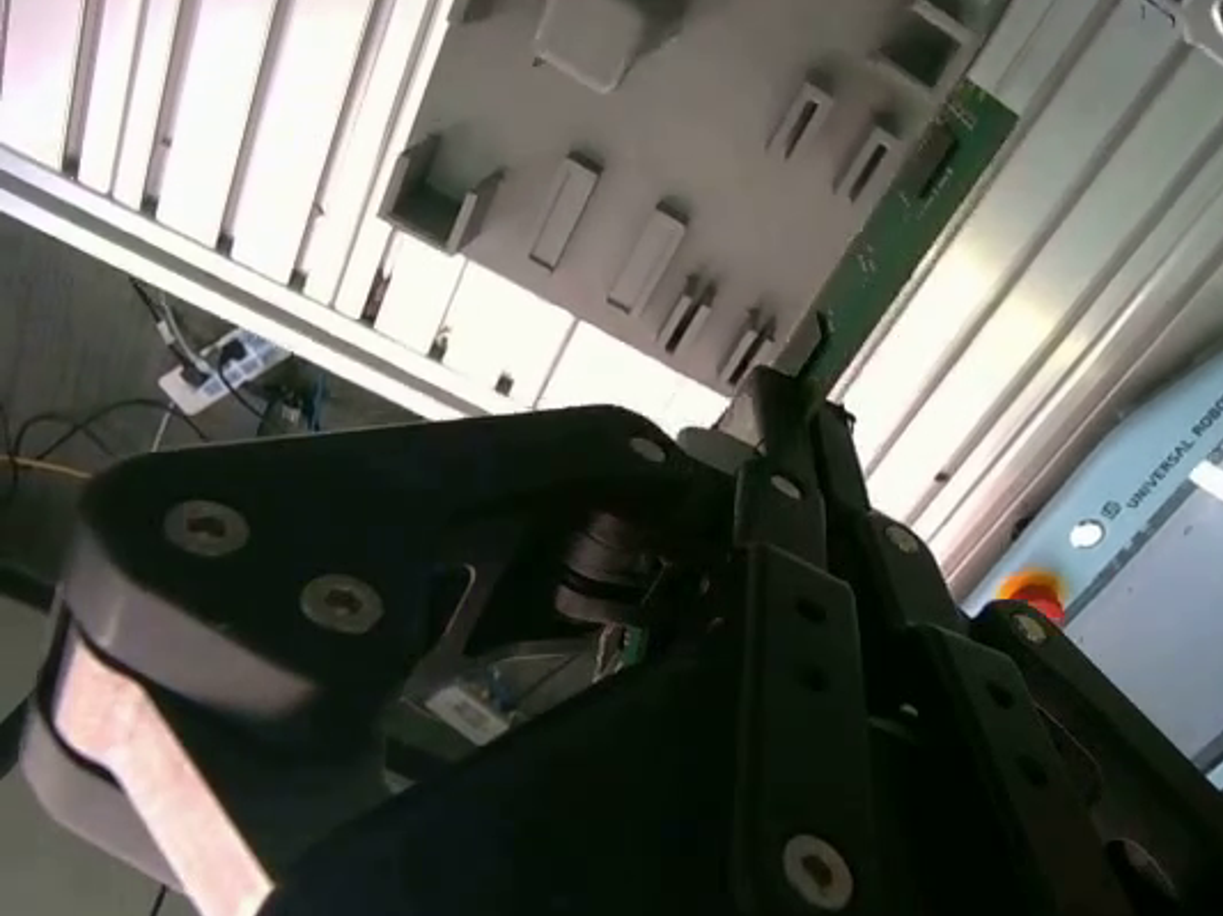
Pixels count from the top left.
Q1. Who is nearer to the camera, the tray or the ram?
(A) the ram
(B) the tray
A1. A

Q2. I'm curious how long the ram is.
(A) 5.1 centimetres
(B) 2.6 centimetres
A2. A

